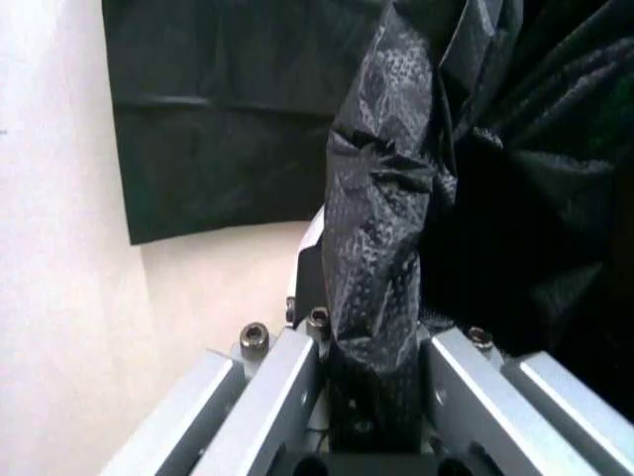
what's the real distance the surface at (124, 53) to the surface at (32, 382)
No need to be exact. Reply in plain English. Estimated: 344 millimetres.
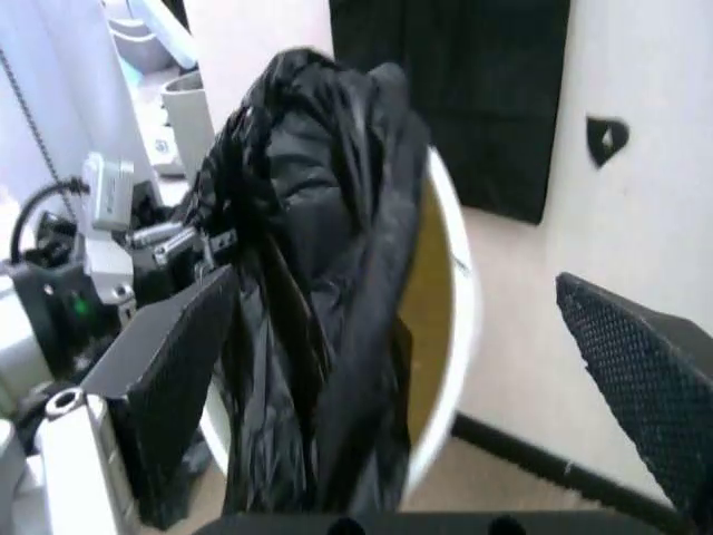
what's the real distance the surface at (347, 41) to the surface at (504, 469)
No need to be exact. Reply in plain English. Estimated: 651 millimetres.
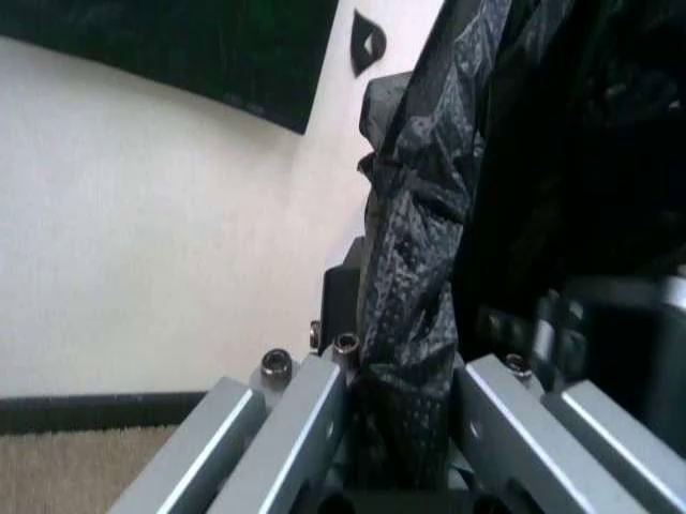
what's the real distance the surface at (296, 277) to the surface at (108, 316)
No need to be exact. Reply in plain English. Estimated: 244 millimetres.
